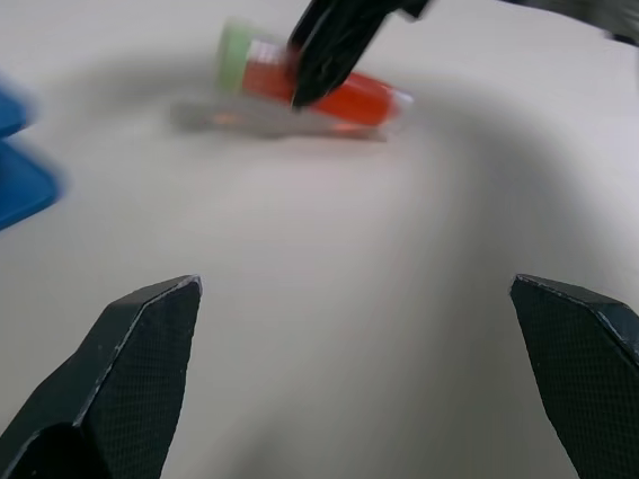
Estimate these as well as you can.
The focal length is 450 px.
<question>What distance separates pixel <294, 422> from the camera, in centimeters?</question>
<answer>From where the picture was taken, pixel <294, 422> is about 13.4 centimeters away.</answer>
<question>What distance separates the red tube at <362, 99> from the camera, in centimeters?</question>
<answer>From where the picture was taken, the red tube at <362, 99> is about 26.1 centimeters away.</answer>
<question>What distance separates pixel <609, 267> from the camera, in centimeters?</question>
<answer>From where the picture was taken, pixel <609, 267> is about 21.7 centimeters away.</answer>
<question>What distance separates pixel <151, 461> from the camera, in centimeters?</question>
<answer>From where the picture was taken, pixel <151, 461> is about 7.0 centimeters away.</answer>
<question>What distance separates pixel <130, 330> from the camera, in centimeters?</question>
<answer>From where the picture was taken, pixel <130, 330> is about 6.7 centimeters away.</answer>
<question>What distance separates pixel <587, 201> from the camera, in centimeters?</question>
<answer>From where the picture was taken, pixel <587, 201> is about 25.6 centimeters away.</answer>
<question>How far back from the lens is pixel <311, 91>, in centimeters?</question>
<answer>Pixel <311, 91> has a depth from the camera of 23.8 centimeters.</answer>
